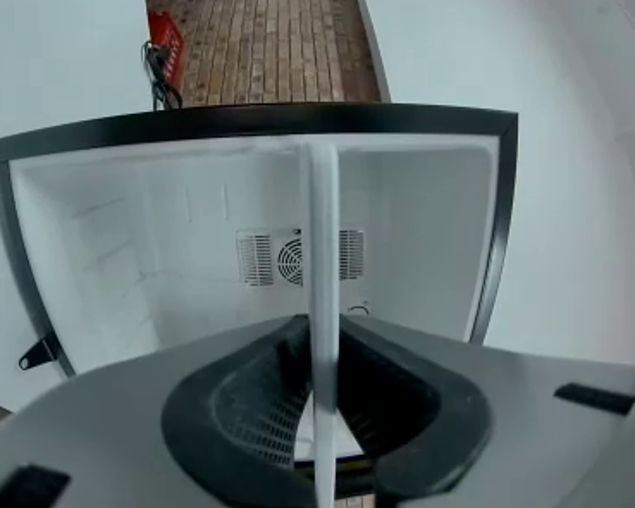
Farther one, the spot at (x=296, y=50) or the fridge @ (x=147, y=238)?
Probably the spot at (x=296, y=50).
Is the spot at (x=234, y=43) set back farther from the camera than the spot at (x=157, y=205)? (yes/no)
yes
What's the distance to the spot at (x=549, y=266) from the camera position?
Approximately 0.866 meters.
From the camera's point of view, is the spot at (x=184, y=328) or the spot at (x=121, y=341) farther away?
It's the spot at (x=184, y=328).
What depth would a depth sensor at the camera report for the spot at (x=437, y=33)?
Somewhere near 0.888 meters.
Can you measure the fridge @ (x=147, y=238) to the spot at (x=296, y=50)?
That's roughly 1.116 meters.
